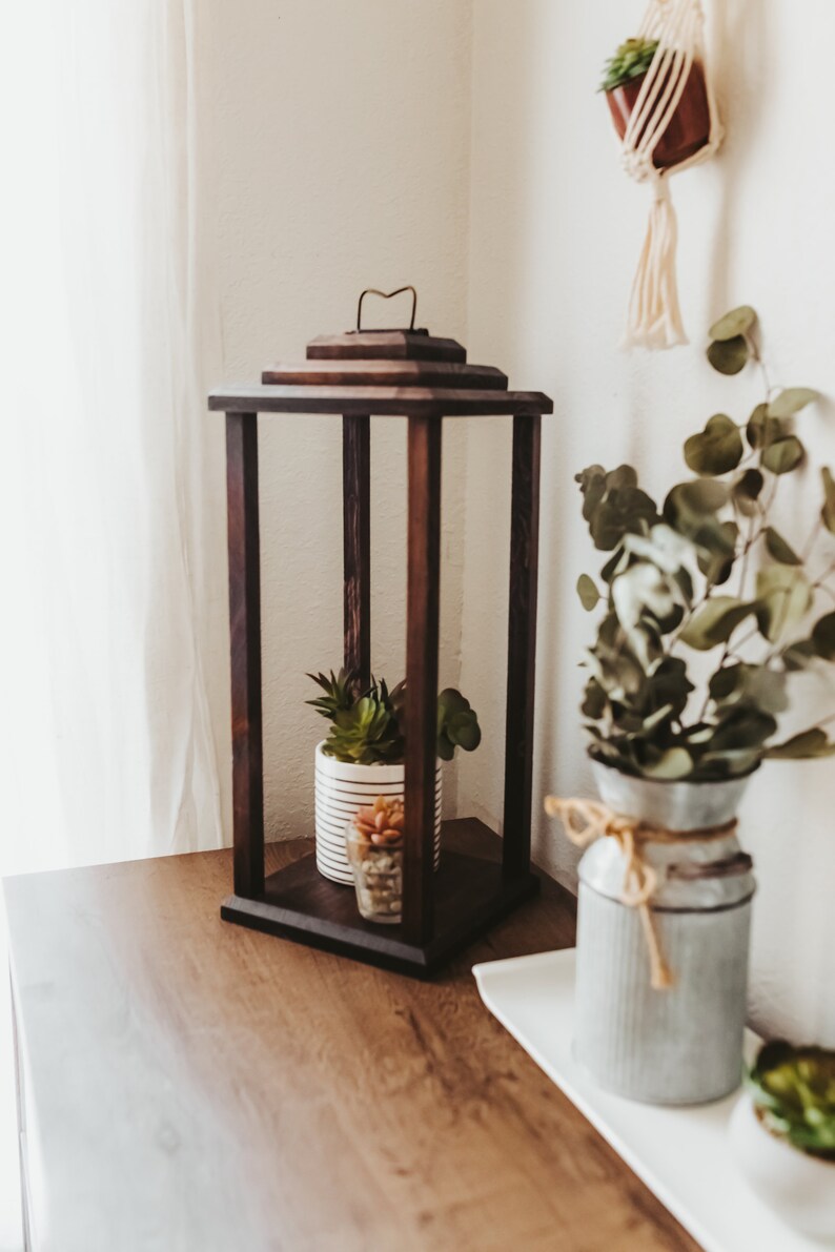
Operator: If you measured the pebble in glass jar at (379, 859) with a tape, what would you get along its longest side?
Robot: I'd say 0.092 m.
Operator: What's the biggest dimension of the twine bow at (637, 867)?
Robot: Roughly 0.121 m at its longest.
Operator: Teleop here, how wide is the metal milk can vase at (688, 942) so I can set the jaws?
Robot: 0.105 m wide.
